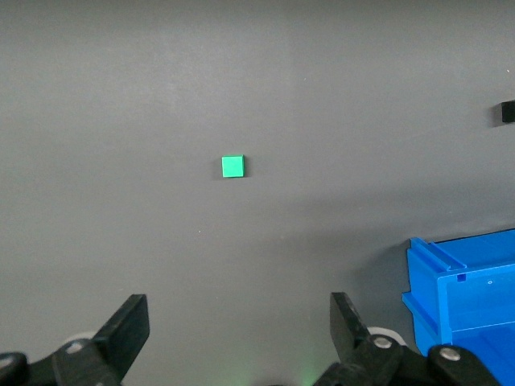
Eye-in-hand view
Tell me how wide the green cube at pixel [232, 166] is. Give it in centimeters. roughly 4.1 cm
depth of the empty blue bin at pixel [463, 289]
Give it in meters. Close to 0.619 m.
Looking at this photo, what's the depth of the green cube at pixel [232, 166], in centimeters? I'd say 54.5 cm.
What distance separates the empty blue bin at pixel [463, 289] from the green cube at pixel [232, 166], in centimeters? I get 52.0 cm.
